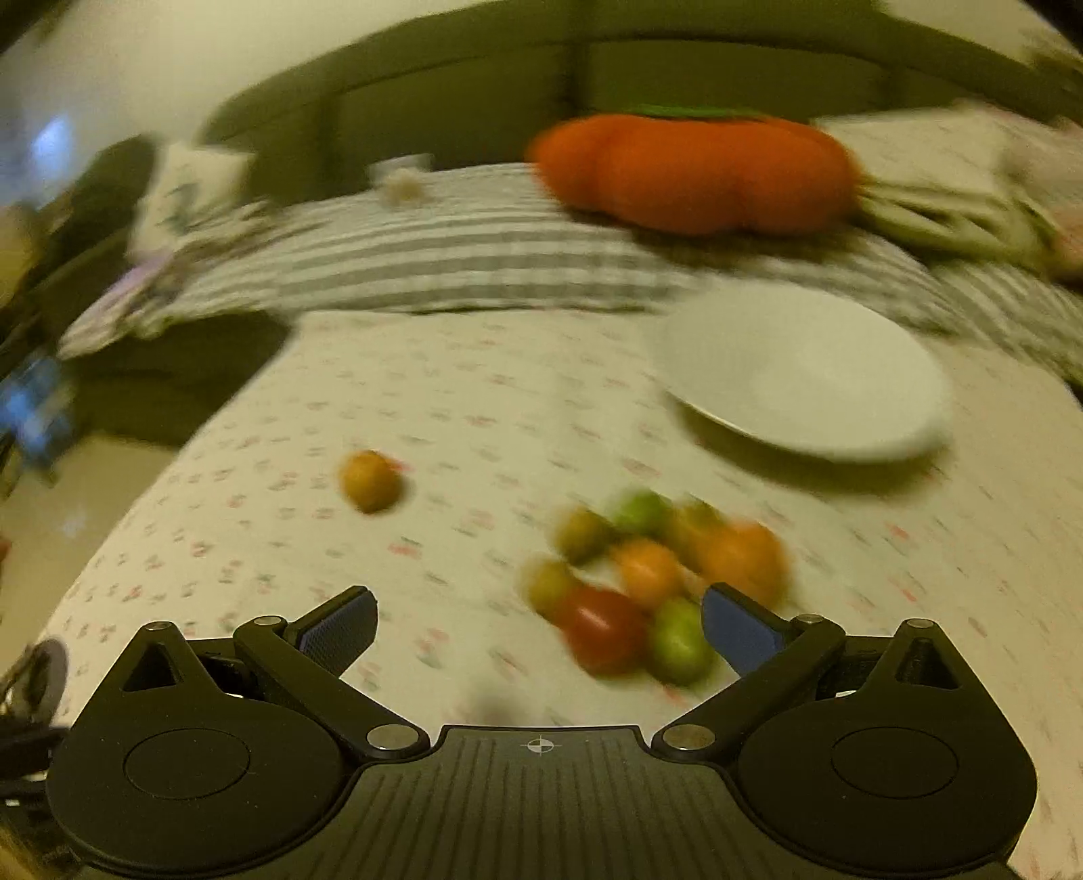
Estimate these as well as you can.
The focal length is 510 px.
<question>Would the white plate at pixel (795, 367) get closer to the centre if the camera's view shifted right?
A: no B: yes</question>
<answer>B</answer>
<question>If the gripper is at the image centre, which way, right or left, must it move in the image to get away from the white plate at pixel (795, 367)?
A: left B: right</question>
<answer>A</answer>
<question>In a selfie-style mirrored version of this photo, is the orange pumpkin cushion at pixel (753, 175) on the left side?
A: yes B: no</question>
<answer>A</answer>
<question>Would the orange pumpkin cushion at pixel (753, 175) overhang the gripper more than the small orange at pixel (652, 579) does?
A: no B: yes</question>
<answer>B</answer>
